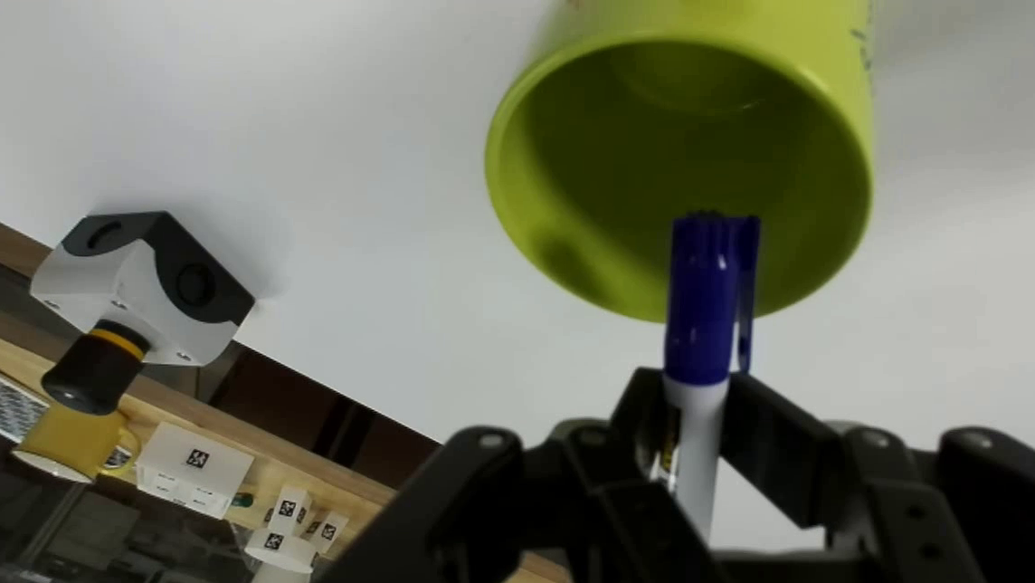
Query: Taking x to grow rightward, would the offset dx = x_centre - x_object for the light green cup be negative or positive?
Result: negative
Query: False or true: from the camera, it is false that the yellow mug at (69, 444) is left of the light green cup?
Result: false
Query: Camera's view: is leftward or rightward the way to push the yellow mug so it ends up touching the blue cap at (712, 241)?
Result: rightward
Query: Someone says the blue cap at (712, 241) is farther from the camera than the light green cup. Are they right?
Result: no
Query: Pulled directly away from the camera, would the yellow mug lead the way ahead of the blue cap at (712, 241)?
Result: yes
